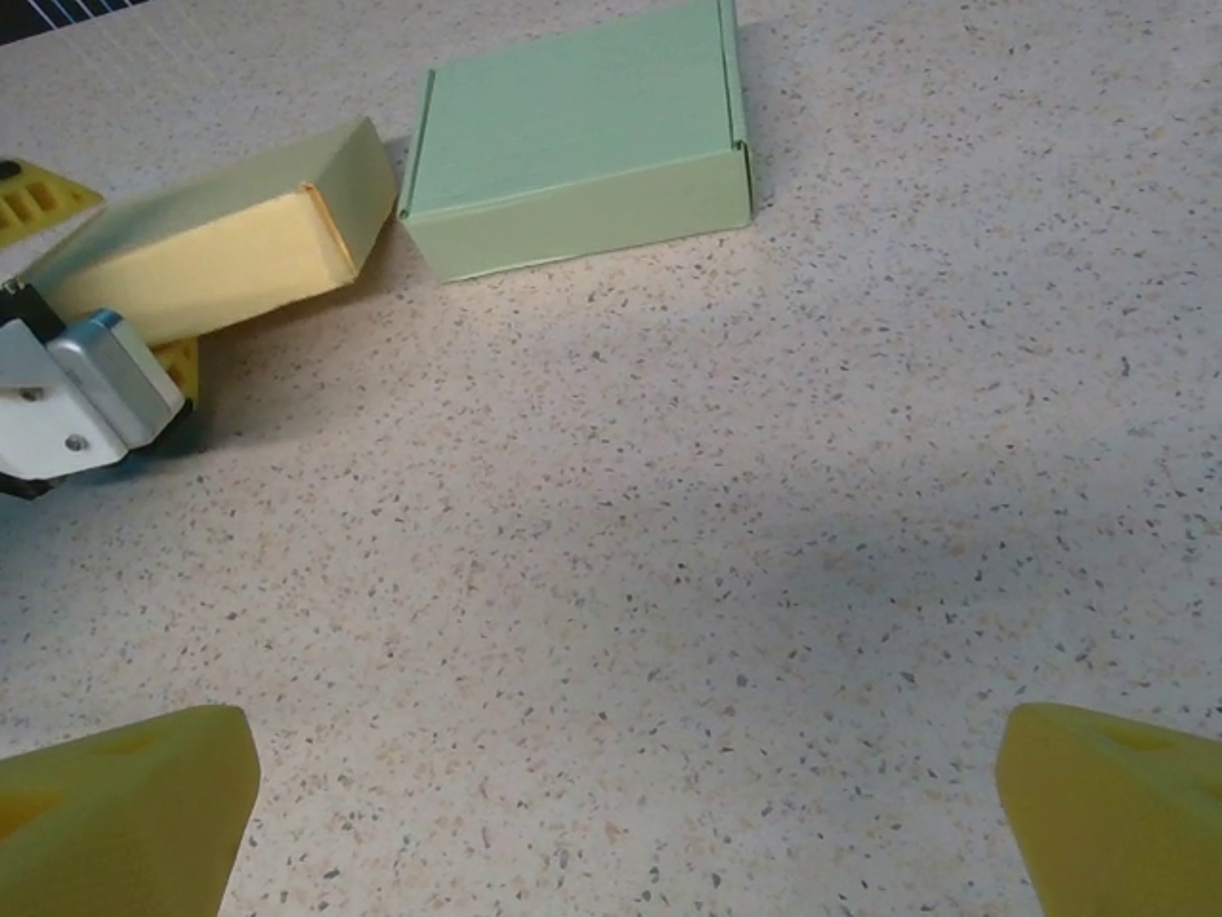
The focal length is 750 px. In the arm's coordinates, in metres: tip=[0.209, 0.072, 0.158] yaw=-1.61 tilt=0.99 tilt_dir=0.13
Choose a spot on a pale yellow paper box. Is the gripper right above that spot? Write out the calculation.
Pale yellow paper box: at (210, 239)
Going straight down, the gripper lands at: (749, 823)
Gap right in the picture ≈ -0.189 m
Gap up in the picture ≈ 0.211 m
Picture right, in the arm's axes = (cos(yaw), sin(yaw)) = (cos(-1.61), sin(-1.61)) = (-0.039, -0.999)
Picture up, in the arm's axes = (-sin(yaw), cos(yaw)) = (0.999, -0.039)
Move = gap right × picture right + gap up × picture up = -0.189 × (-0.039, -0.999) + 0.211 × (0.999, -0.039) = (0.218, 0.181) m
New position = tip + move = (0.209, 0.072) + (0.218, 0.181) = (0.427, 0.253) m
Length of the move = √(0.218² + 0.181²) = 0.283 m
Lined up (within 0.02 m)? 0.283 ≥ 0.02, so no
